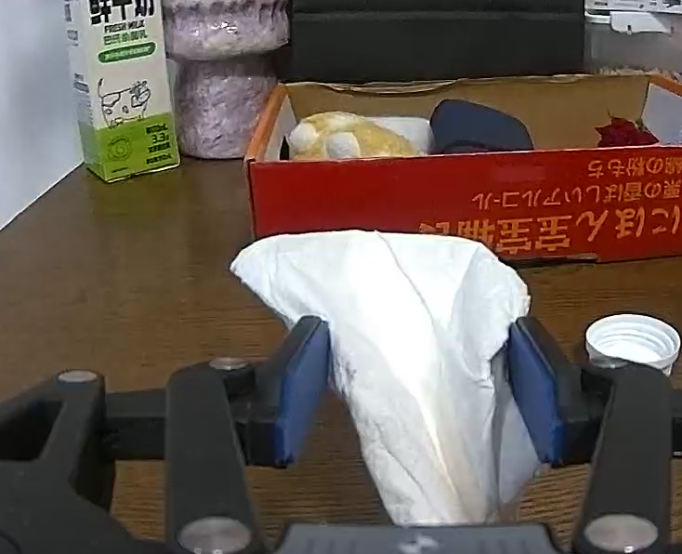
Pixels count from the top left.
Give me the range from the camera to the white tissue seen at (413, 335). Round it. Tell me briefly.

The distance from the camera to the white tissue seen at (413, 335) is 6 inches.

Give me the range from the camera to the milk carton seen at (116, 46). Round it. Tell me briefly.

The distance from the camera to the milk carton seen at (116, 46) is 21 inches.

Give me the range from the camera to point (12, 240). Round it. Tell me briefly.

The distance from the camera to point (12, 240) is 18 inches.

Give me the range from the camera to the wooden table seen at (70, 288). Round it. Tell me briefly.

The distance from the camera to the wooden table seen at (70, 288) is 16 inches.

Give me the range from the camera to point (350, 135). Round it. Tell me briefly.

The distance from the camera to point (350, 135) is 16 inches.

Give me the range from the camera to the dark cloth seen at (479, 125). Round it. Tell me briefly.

The distance from the camera to the dark cloth seen at (479, 125) is 17 inches.

